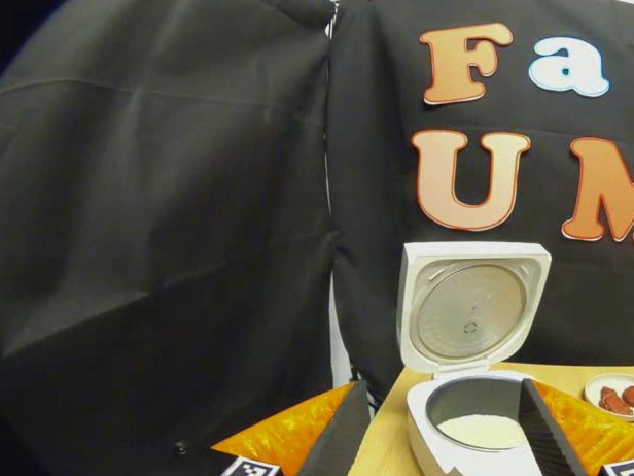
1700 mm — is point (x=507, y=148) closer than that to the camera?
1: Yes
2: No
1
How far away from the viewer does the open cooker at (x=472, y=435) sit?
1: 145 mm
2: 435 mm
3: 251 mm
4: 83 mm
2
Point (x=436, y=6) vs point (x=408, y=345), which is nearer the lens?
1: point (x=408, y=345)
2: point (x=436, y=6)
1
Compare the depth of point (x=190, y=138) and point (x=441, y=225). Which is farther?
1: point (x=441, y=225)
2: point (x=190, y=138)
1
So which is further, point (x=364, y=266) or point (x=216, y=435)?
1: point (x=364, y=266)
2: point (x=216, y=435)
1
